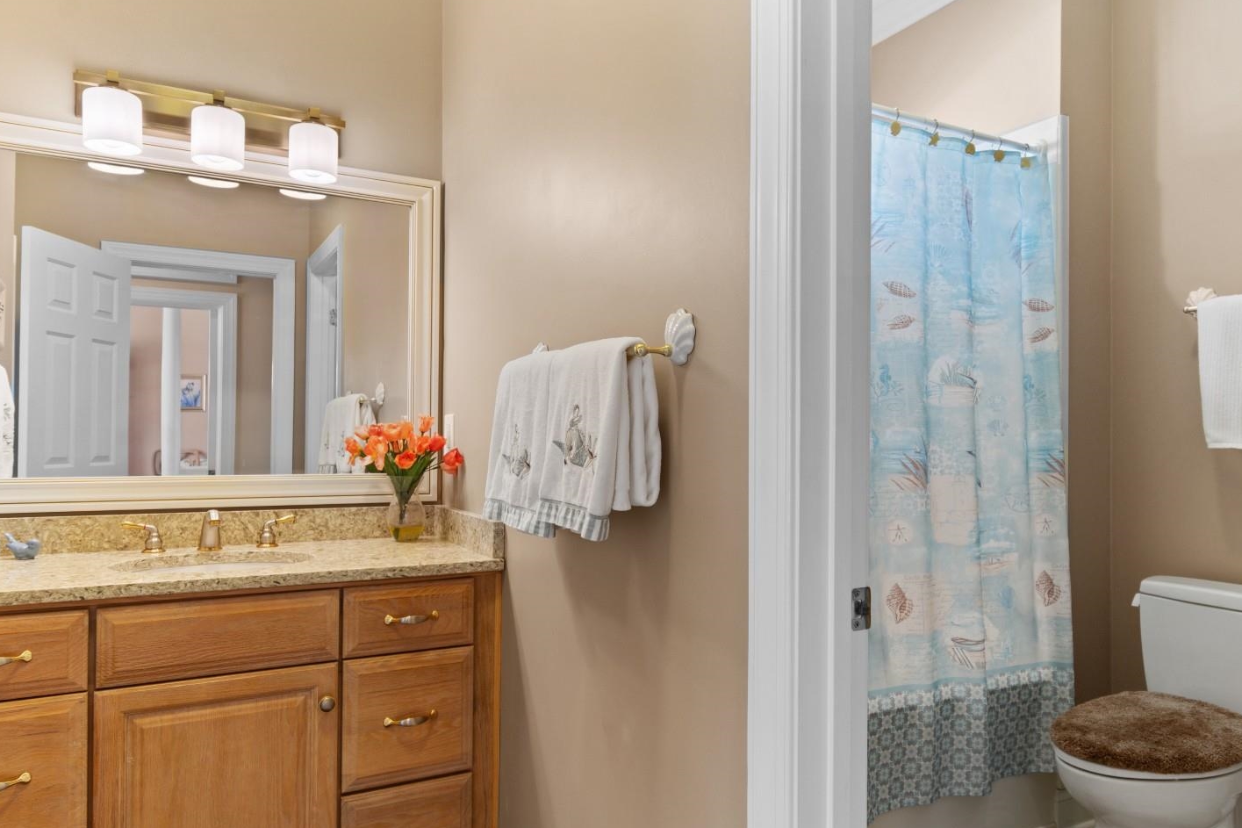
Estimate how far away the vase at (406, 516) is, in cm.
236.0
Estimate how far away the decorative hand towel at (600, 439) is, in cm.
135.5
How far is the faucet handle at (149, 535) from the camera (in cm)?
206.7
